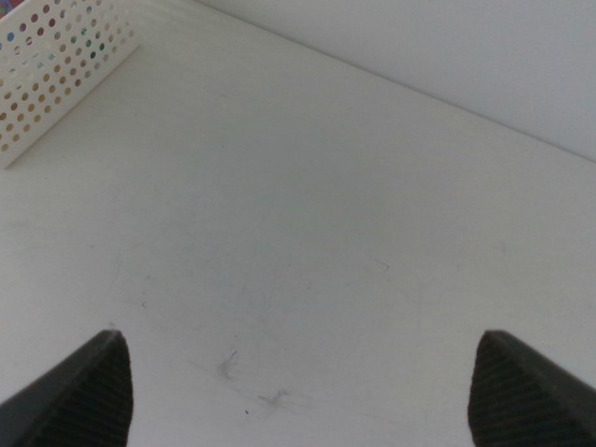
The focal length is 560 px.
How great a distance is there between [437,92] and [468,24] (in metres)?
0.10

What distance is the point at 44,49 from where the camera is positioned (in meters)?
0.54

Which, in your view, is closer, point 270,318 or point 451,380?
point 451,380

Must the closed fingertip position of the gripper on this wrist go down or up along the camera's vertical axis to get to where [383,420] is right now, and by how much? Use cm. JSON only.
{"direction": "down", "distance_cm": 11.9}

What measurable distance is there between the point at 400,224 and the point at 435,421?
17.9 cm

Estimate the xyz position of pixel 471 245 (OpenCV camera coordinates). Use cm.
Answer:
(15.7, 2.0, 51.9)

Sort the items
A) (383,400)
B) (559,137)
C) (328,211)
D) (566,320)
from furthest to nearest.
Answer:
(559,137), (328,211), (566,320), (383,400)

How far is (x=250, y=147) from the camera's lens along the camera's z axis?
58.4 cm

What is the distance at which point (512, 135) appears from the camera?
587mm

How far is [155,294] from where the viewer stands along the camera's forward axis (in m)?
0.49

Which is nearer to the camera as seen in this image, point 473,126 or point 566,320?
point 566,320

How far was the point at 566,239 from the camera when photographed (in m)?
0.52

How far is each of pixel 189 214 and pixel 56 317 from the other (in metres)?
0.15

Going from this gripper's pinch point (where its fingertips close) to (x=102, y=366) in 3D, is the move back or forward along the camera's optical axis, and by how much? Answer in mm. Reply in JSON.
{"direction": "back", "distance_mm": 20}

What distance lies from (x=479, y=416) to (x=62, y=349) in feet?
1.41

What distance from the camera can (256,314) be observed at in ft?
1.58

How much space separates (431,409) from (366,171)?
23.4cm

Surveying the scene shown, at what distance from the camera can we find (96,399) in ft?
0.32

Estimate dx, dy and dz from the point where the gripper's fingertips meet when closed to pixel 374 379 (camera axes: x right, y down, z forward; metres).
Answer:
(0.060, 0.093, 0.334)

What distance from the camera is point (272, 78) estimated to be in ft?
2.09

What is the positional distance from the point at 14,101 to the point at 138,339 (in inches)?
10.42

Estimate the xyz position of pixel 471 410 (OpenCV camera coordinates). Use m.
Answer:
(0.036, 0.039, 0.121)

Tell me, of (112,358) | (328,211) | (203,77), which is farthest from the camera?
(203,77)

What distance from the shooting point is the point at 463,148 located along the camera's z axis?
22.87 inches

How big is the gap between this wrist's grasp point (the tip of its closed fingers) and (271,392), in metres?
0.34

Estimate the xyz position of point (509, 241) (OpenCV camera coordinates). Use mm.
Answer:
(191, 16, 521)

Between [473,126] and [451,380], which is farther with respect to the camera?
[473,126]
